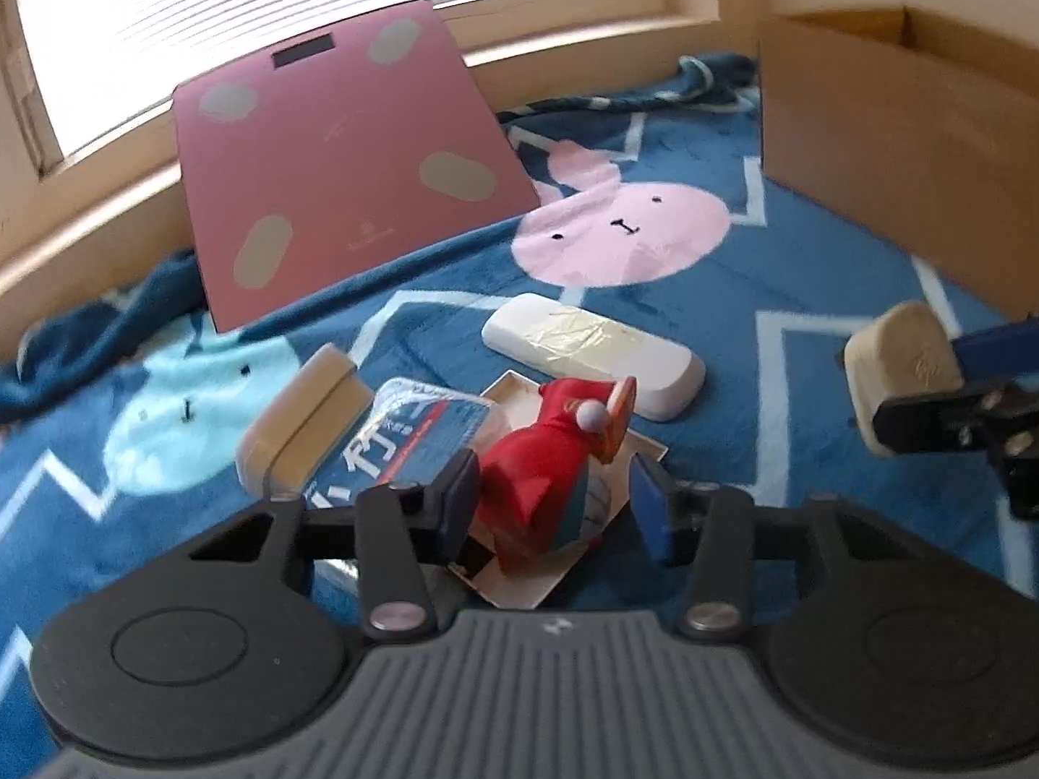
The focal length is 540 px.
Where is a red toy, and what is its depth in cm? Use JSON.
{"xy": [533, 472], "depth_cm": 15.6}
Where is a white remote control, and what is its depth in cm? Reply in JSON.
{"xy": [554, 338], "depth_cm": 25.5}
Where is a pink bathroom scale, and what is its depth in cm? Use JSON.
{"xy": [348, 145], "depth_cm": 37.8}
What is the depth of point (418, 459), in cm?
17.6
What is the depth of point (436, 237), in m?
0.372
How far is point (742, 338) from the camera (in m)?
0.254
